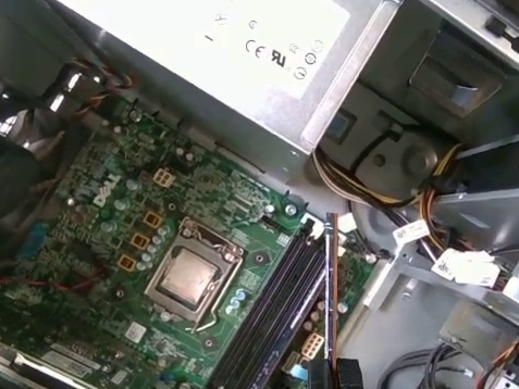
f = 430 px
Query: Is the processor socket narrow enough to be grasped by fingers that can open only to 3 cm?
Result: nope
Query: Looking through the camera, how would the processor socket at (200,265) have to move, left/right, up/down and forward/back, to end up at the green motherboard at (130,290)?
Result: 5.3 cm to the left / 1.9 cm down / 0.1 cm forward
